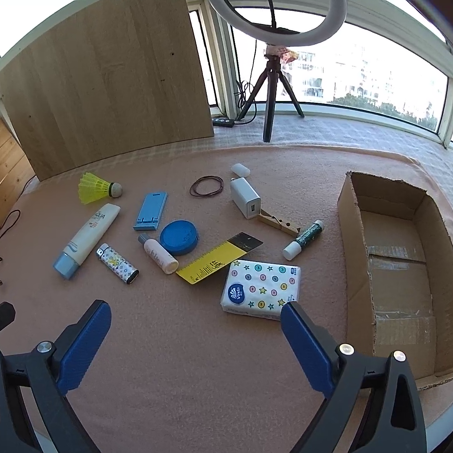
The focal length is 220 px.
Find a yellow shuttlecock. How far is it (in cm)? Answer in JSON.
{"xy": [98, 188], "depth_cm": 35.6}
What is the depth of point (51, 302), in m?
0.272
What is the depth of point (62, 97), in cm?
36.0
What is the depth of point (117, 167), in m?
0.448
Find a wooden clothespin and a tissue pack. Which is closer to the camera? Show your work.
Wooden clothespin: pixel (279, 223), depth ≈ 25.8 cm
Tissue pack: pixel (262, 288), depth ≈ 19.9 cm
Comparison: 19.9 < 25.8
Closer: tissue pack
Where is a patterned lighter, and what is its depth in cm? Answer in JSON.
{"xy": [117, 265], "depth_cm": 27.3}
